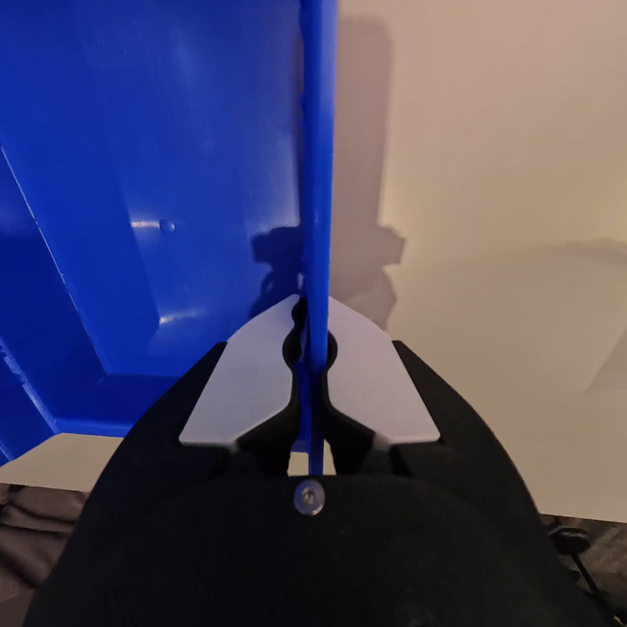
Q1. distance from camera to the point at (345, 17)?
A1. 121mm

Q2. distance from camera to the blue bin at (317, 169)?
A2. 73mm

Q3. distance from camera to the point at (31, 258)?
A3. 177mm

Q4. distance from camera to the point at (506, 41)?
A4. 120mm

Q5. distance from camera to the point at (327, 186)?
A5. 75mm

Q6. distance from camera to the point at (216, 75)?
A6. 132mm

